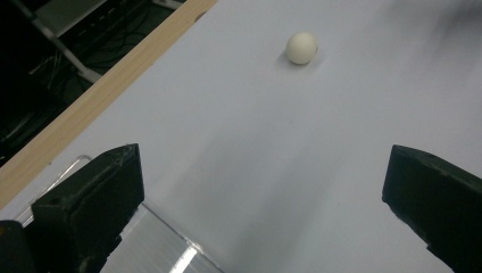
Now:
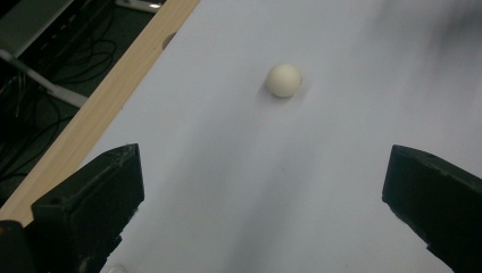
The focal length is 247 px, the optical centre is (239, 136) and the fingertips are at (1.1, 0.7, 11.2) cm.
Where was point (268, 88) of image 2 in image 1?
[287, 55]
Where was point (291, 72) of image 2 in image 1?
[308, 40]
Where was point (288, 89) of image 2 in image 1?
[304, 56]
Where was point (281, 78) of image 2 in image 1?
[299, 45]
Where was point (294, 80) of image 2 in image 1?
[311, 48]
